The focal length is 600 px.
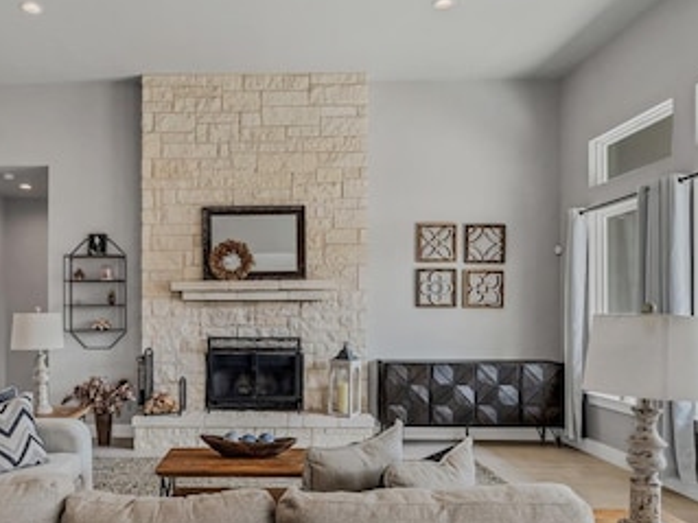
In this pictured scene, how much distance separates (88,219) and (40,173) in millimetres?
981

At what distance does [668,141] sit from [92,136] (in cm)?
490

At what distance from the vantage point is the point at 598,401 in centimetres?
556

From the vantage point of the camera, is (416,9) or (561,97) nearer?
(416,9)

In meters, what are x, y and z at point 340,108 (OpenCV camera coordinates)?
(-0.13, -1.41, 5.79)

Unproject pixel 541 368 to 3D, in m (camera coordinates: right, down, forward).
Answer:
(1.71, 1.00, 5.83)

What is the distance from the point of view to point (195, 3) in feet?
14.1

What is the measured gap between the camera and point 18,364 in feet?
23.3

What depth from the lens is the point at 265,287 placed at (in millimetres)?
5513

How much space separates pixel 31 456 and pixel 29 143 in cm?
382

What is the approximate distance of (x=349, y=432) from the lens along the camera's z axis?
5.16 m

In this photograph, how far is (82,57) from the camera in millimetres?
5079

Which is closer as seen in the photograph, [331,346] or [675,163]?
[675,163]

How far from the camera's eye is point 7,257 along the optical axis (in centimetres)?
750

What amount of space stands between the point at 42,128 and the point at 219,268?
2.28m

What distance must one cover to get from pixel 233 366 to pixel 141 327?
0.97m

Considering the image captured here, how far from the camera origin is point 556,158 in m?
6.34

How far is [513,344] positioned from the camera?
614cm

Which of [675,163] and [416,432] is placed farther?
[416,432]

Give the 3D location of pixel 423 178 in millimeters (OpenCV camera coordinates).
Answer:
(666, -788, 6128)

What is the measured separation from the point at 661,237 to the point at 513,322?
1.86m
